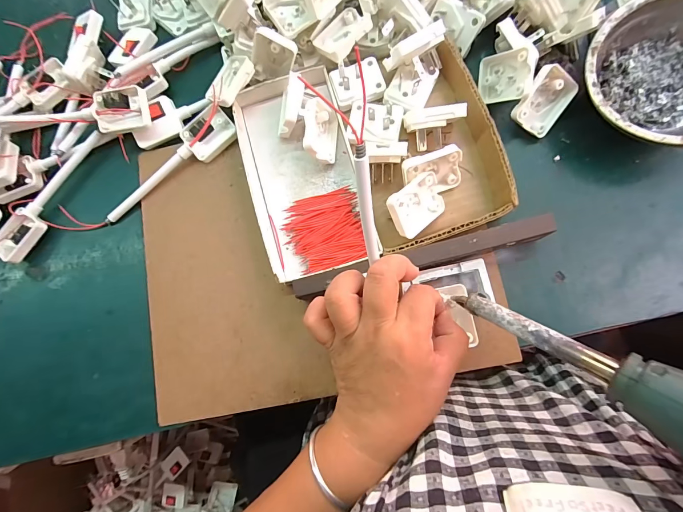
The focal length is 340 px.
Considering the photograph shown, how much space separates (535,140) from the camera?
306 millimetres

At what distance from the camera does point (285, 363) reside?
293mm

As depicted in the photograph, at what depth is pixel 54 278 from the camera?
33.1 centimetres

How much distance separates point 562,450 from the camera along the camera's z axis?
0.198 m

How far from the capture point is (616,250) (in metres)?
0.285

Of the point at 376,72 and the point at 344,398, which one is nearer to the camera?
the point at 344,398

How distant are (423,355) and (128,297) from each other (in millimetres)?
275

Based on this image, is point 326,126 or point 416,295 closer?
point 416,295

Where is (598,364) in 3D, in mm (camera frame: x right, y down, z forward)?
(132, 56, 174)

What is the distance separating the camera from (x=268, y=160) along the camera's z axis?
319mm

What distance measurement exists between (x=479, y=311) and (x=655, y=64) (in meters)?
0.273

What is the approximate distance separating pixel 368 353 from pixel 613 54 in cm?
33.0

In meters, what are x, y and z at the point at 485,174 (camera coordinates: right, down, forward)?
(0.127, -0.073, 0.298)

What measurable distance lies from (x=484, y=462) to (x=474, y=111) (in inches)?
10.49

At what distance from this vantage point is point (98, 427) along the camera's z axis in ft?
1.006

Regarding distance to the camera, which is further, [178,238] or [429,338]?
[178,238]

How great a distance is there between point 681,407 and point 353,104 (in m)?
0.294

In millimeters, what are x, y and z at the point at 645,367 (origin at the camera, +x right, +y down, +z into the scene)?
(145, 53, 161)

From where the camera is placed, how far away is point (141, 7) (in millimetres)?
351

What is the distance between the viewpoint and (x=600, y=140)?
0.297 meters

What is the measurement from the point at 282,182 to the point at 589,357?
0.858 feet
